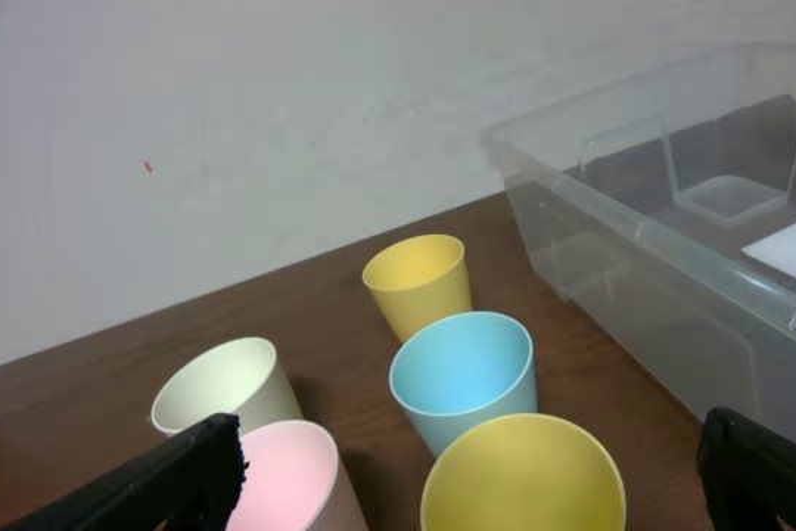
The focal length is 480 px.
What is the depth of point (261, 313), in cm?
55.2
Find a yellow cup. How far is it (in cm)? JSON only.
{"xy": [524, 477], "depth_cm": 22.4}
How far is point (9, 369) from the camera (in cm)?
60.2
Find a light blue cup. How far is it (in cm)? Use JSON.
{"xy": [462, 378], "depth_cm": 31.0}
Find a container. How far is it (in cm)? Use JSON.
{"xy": [665, 168], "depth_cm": 45.8}
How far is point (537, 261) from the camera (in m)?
0.42
